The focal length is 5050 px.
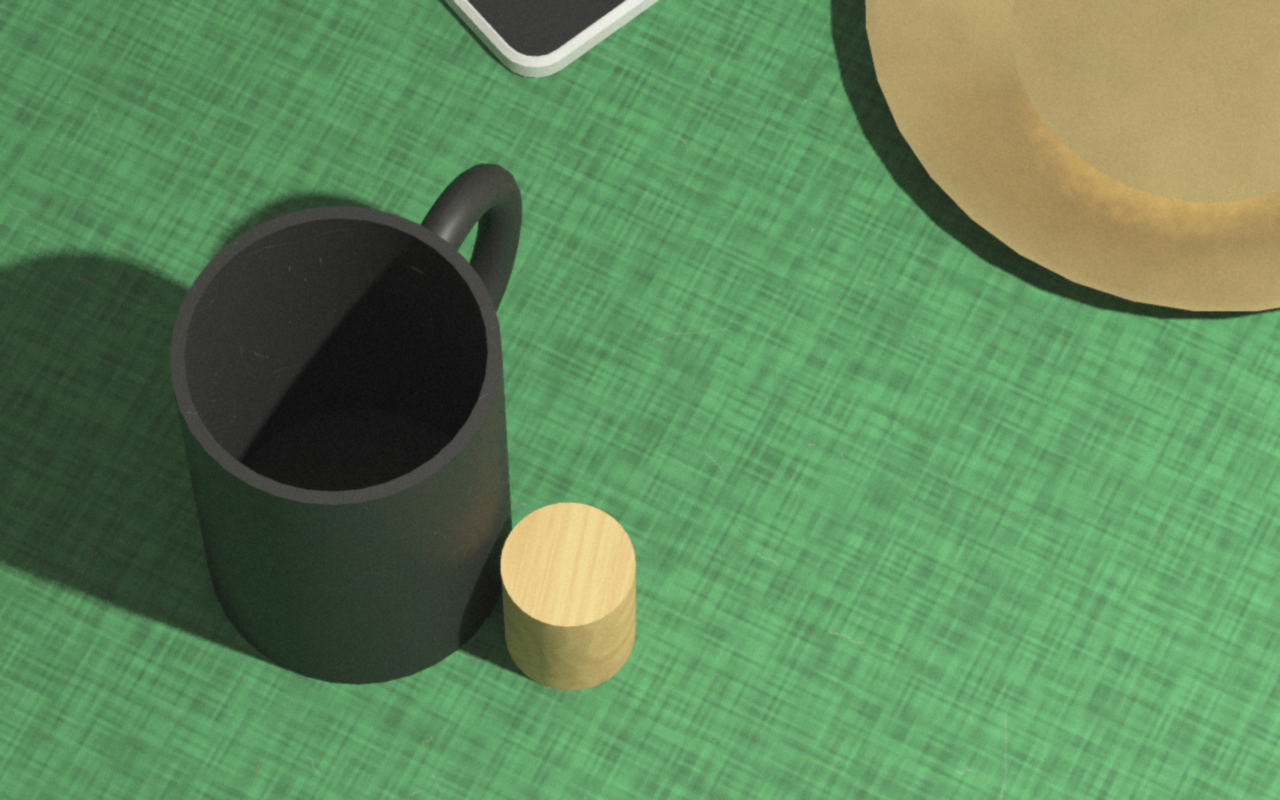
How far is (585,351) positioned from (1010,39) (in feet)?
0.425

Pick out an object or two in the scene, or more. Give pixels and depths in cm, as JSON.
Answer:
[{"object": "mug", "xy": [354, 403], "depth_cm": 116.3}]

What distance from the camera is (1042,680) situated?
114.1 centimetres

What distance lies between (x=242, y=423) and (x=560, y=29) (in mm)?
133

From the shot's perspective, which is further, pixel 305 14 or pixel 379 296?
pixel 305 14

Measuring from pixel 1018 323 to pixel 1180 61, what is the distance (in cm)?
7.9

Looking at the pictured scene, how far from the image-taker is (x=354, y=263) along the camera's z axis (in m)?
1.098

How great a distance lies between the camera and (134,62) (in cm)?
120.9

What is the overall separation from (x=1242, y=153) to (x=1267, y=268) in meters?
0.037

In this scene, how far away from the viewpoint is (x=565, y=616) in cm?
110.7

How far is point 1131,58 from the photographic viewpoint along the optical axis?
1205mm

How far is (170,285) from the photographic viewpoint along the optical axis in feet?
3.883

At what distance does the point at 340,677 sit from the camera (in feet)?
3.731

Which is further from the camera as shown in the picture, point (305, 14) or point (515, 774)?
point (305, 14)

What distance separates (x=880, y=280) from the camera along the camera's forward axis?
1.184 m

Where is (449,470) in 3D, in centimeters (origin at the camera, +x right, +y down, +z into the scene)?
(-4.0, 1.5, 105.8)

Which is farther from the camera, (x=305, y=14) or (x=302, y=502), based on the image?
(x=305, y=14)

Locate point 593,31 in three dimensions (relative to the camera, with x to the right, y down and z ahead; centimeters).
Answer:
(-1.1, -8.8, 120.4)
